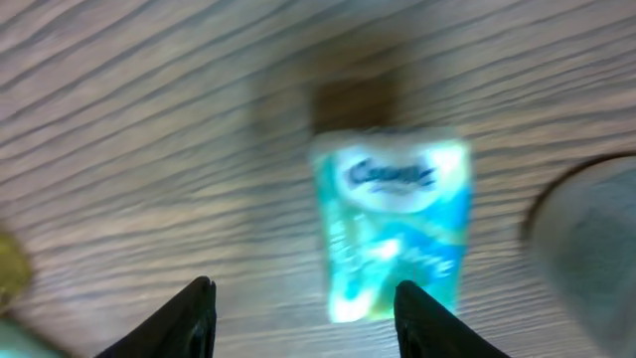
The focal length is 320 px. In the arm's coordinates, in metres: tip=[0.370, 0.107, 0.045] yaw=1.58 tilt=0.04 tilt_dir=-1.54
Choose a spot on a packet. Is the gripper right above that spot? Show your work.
Packet: at (392, 229)
Going straight down, the gripper lands at: (318, 242)
Gap right in the image ≈ 0.025 m
Gap up in the image ≈ 0.010 m
Image right, in the arm's axes = (cos(yaw), sin(yaw)) = (cos(1.58), sin(1.58)) = (-0.009, 1.000)
Image up, in the arm's axes = (-sin(yaw), cos(yaw)) = (-1.000, -0.009)
Move = gap right × image right + gap up × image up = 0.025 × (-0.009, 1.000) + 0.010 × (-1.000, -0.009) = (-0.010, 0.025) m
Goal = tip + move = (0.370, 0.107) + (-0.010, 0.025) = (0.360, 0.132) m
Length of the move = √((-0.010)² + 0.025²) = 0.027 m
Lined up (within 0.02 m)? 0.027 ≥ 0.02, so no
